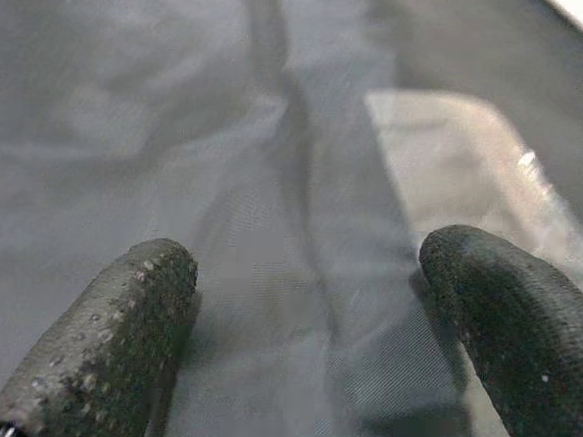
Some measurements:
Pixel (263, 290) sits 11.0 cm from the camera.
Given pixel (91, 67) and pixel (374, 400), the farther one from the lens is pixel (91, 67).
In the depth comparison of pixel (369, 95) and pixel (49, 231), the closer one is pixel (49, 231).
